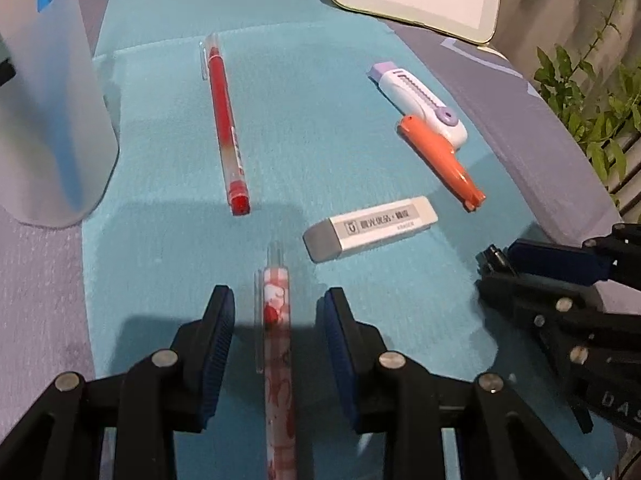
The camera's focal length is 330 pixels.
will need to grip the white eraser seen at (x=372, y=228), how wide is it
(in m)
0.017 meters
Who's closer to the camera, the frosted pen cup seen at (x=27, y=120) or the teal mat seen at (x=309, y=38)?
the frosted pen cup
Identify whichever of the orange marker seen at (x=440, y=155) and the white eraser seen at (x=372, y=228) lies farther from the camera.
the orange marker
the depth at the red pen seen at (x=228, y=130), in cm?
16.7 centimeters
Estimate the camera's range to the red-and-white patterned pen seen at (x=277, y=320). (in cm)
11.8 centimeters
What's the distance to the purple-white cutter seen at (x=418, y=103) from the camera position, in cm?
18.5 centimeters
